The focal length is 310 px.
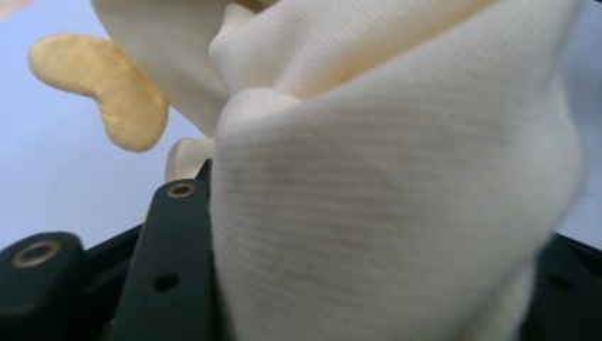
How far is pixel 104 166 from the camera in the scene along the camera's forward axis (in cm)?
20.8

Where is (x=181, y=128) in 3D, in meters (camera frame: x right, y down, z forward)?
(-0.089, -0.031, 0.228)

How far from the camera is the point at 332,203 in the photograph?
4.8cm

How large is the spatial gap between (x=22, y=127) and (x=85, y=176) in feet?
0.215

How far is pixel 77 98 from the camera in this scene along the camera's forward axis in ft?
0.754

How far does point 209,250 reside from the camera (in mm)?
64

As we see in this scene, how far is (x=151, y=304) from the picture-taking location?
5.1 centimetres

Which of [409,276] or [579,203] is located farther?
[579,203]

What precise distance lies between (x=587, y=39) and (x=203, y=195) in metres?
0.409

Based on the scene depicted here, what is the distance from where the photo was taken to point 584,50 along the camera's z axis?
0.300 metres

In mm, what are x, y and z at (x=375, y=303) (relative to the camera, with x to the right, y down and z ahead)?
(11, 20, 47)

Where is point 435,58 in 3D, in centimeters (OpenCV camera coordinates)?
(1.9, -1.6, 4.5)

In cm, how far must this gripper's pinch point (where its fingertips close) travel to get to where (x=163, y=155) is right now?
14.8

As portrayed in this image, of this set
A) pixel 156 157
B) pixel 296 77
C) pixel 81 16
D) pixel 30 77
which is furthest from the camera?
pixel 81 16

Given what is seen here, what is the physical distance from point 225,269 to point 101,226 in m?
0.173

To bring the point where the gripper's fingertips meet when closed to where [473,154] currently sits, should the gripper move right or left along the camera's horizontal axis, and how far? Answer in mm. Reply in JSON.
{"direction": "right", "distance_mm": 21}

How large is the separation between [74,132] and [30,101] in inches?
1.85

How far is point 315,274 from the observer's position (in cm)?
5.0

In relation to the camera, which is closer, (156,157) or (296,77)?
(296,77)

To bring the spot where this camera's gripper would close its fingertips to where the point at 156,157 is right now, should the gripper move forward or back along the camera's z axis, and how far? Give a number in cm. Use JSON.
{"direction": "forward", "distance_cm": 10.7}

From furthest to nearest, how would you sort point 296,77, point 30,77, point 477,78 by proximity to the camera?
1. point 30,77
2. point 296,77
3. point 477,78

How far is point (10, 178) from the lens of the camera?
199 millimetres

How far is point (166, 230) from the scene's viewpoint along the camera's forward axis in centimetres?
6.9

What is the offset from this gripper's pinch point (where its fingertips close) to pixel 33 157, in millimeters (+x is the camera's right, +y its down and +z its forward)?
(-186, -5, 99)

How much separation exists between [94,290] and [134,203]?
149mm

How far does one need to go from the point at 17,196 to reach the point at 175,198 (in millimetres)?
186
